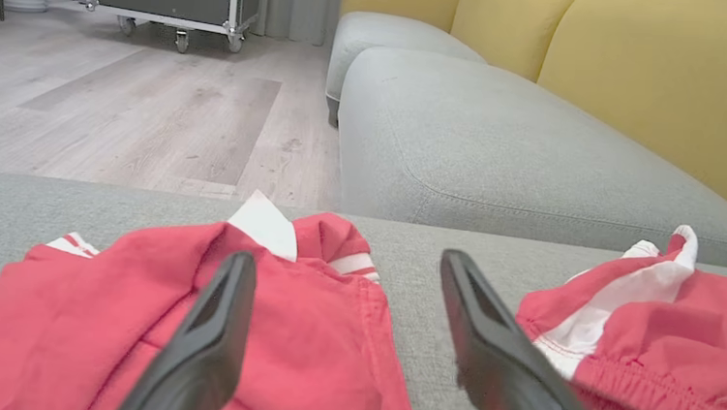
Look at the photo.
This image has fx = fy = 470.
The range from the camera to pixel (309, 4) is 332.8 centimeters.
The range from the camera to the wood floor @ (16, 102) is 140.0 centimeters.
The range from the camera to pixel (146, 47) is 236.0 centimeters.
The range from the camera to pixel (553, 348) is 19.3 centimeters.
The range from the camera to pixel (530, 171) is 62.3 centimeters.
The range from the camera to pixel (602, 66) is 123.3 centimeters.
